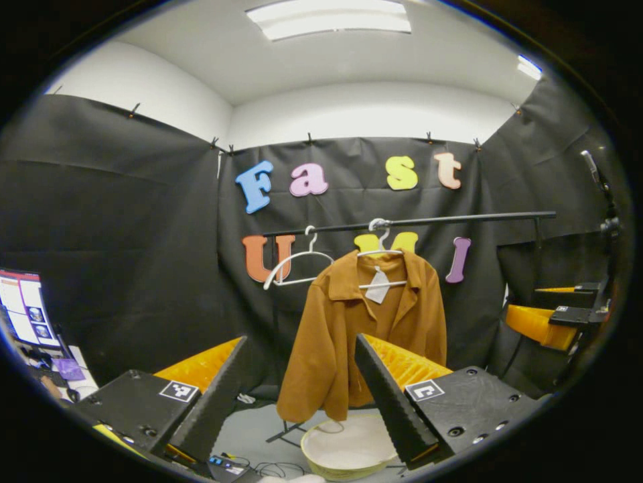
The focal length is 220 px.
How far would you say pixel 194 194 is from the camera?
98.6 cm

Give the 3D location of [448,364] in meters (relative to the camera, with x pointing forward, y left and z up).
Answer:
(0.906, -0.765, -0.811)

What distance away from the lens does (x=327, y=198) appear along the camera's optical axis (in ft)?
3.668

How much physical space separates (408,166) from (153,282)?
55.66 inches

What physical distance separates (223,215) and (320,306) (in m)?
0.944

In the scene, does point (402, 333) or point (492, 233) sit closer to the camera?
point (402, 333)

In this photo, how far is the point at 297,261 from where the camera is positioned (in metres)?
1.106

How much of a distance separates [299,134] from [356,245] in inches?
33.48

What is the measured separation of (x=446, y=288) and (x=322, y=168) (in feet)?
3.258

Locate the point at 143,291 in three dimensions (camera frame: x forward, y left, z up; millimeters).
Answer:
(667, 761, -240)

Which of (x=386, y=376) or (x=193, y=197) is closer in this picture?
(x=386, y=376)

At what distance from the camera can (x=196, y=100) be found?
1291 millimetres

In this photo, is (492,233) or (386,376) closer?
(386,376)

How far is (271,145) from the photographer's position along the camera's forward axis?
1190 millimetres

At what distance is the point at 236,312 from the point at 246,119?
1922 mm

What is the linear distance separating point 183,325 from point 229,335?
1.086 feet

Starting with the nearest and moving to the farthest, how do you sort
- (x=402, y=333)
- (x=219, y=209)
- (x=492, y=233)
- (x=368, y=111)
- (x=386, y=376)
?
(x=386, y=376)
(x=402, y=333)
(x=492, y=233)
(x=219, y=209)
(x=368, y=111)

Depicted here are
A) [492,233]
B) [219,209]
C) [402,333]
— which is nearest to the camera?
[402,333]

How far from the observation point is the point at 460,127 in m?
1.222

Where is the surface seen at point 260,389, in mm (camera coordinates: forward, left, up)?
(1054, 385, -1093)

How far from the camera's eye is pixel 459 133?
122.5 centimetres

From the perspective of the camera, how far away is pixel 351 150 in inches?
43.98

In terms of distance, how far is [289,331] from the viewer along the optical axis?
1.070 m
